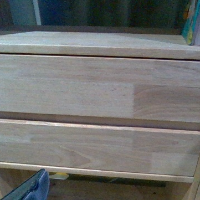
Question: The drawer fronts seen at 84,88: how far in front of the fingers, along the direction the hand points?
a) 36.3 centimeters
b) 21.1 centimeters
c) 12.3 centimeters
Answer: a

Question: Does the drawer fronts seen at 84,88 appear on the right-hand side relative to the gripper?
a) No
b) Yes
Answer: a

